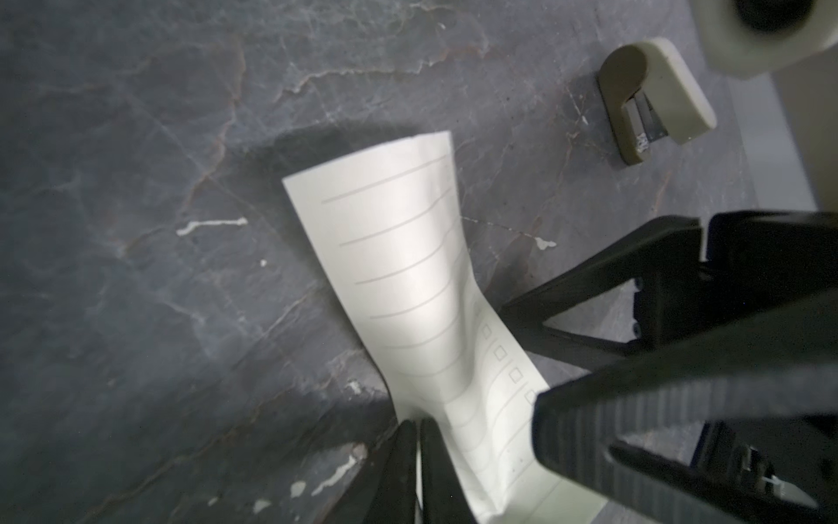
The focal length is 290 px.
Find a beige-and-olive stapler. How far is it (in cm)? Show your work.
Location: (653, 99)
Opposite edges: (626, 44), (668, 136)
Span in the image = sqrt((668 - 626)^2 + (136 - 44)^2) = 101 px
True span: about 5.6 cm
Depth = focal length * true span / span in the image = 290 * 5.6 / 101 = 16.1 cm
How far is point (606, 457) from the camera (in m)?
0.062
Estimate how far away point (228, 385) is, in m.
0.074
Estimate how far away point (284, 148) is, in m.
0.086
